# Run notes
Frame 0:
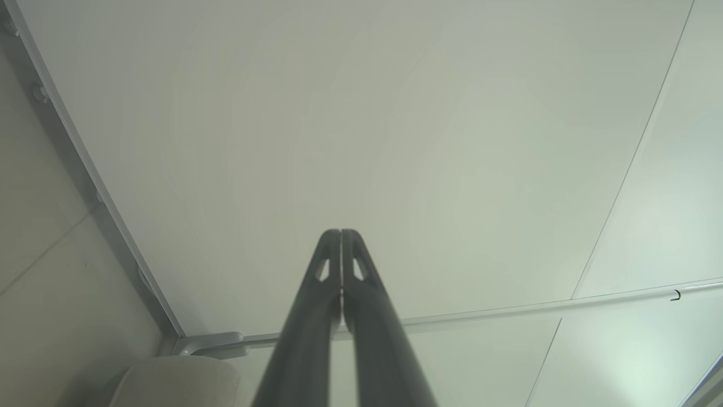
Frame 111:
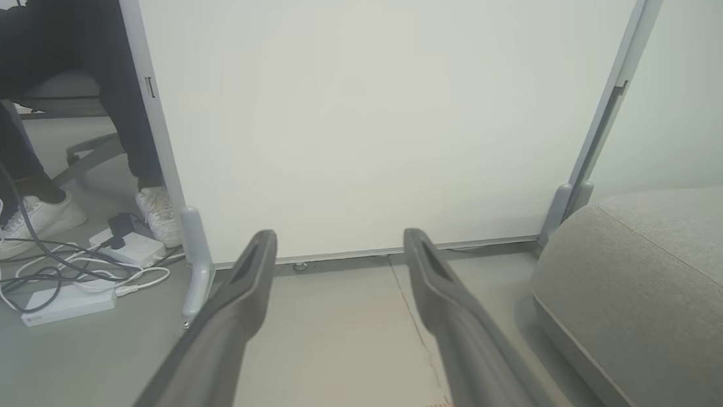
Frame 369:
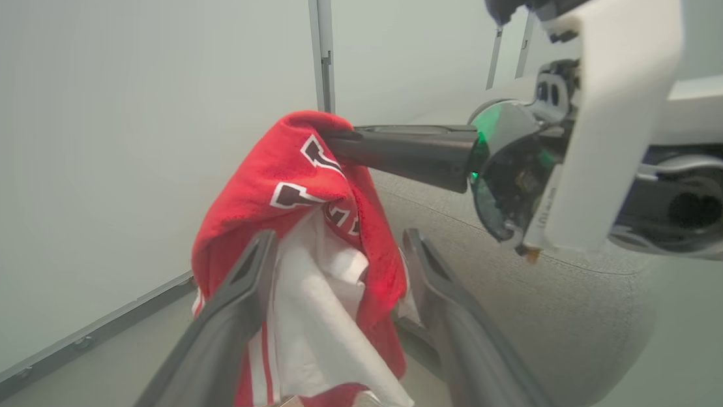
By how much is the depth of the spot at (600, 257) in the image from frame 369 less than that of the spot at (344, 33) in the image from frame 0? 16.4 centimetres
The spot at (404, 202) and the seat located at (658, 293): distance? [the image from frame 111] 48.8 centimetres
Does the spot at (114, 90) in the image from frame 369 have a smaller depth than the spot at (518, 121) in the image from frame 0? yes
